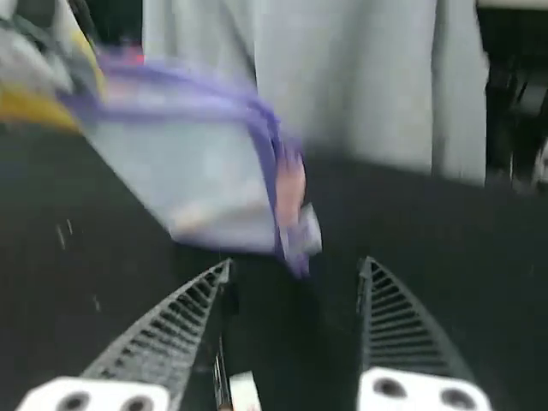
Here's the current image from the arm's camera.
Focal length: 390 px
- As seen in the photo, which lies farther from the camera: the surface at (452,265) or the surface at (36,215)?
- The surface at (36,215)
- Answer this for the image: the surface at (114,331) closer to the camera than the surface at (407,313)? (yes/no)
- No
- Please report the distance between the lens and the surface at (17,150). I need it in centimeters.
- 55.6 centimeters
- depth of the surface at (521,329)
I need it in centimeters.
- 27.3 centimeters
